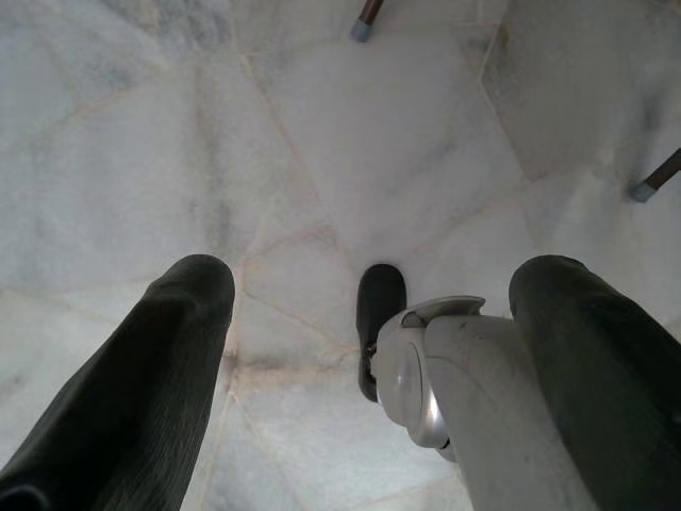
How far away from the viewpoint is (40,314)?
2.058ft

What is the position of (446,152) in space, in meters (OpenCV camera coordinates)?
(0.144, -0.144, 0.617)

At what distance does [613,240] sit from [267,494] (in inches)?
24.07

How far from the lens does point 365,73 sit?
2.017 ft

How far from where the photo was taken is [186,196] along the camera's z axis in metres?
0.620

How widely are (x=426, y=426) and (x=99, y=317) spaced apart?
1.799 ft

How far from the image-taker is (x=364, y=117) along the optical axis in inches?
24.21

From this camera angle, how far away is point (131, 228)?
0.623 m

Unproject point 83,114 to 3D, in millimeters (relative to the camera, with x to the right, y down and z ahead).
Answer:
(-369, -199, 619)

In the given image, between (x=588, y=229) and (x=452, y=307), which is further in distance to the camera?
(x=588, y=229)

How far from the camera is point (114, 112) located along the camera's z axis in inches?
24.35

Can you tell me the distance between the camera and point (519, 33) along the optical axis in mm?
620

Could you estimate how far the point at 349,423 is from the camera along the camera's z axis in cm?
61.8

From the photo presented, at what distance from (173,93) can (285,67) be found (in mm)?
161

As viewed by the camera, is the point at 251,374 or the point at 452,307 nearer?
the point at 452,307

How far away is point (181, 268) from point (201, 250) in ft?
1.830

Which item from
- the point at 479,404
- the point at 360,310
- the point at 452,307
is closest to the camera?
the point at 479,404

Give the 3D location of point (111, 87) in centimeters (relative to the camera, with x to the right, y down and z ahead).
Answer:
(-32.9, -23.6, 61.7)

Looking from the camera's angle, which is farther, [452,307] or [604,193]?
[604,193]

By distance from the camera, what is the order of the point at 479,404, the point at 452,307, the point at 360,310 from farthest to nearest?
the point at 360,310, the point at 452,307, the point at 479,404

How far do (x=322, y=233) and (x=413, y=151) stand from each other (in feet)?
0.562

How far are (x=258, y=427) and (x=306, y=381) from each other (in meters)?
0.095

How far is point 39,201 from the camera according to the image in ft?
2.052
